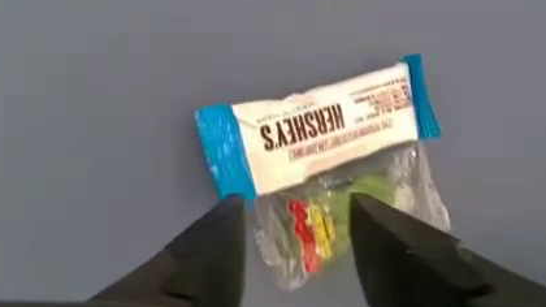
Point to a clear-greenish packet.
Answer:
(338, 213)

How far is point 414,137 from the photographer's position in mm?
163

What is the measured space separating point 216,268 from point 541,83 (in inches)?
7.71

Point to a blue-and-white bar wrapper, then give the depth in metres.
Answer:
(319, 135), 0.144 metres

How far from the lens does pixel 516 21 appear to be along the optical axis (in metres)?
0.19

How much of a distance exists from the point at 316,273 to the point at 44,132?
0.11 meters

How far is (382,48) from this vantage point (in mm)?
167

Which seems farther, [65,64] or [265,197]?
[265,197]

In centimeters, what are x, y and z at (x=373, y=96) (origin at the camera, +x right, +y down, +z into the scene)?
(3.6, -2.0, 15.3)

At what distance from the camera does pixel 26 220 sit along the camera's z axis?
0.12 m

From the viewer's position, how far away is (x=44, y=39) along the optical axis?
0.12m

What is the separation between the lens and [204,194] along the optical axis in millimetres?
144

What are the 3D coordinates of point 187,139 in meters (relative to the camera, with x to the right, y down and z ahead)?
(-0.029, -0.005, 0.140)

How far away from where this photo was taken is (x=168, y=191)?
13.9 cm

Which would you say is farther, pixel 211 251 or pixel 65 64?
pixel 65 64

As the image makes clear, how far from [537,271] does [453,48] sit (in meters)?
0.12

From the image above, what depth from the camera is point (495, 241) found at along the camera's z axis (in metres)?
0.20

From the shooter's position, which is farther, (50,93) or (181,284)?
(50,93)

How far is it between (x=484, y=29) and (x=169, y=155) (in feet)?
0.48
